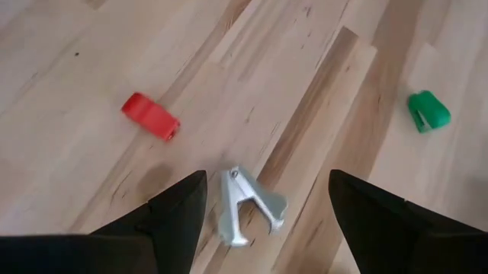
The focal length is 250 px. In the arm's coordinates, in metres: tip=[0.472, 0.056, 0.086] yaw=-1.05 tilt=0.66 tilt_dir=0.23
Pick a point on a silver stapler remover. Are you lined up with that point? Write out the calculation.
Silver stapler remover: pixel (238, 187)
Spot straight below the gripper: (241, 189)
Gap right in the image: about -0.003 m
Gap up in the image: about 0.001 m
Image right, in the arm's axes = (cos(yaw), sin(yaw)) = (cos(-1.05), sin(-1.05)) = (0.498, -0.867)
Image up, in the arm's axes = (-sin(yaw), cos(yaw)) = (0.867, 0.498)
Move = gap right * image right + gap up * image up = -0.003 * (0.498, -0.867) + 0.001 * (0.867, 0.498) = (-0.001, 0.003) m
Target = tip + move = (0.472, 0.056) + (-0.001, 0.003) = (0.471, 0.059) m
Distance to move = sqrt((-0.001)^2 + 0.003^2) = 0.003 m
Lined up (within 0.02 m)? 0.003 < 0.02, so yes
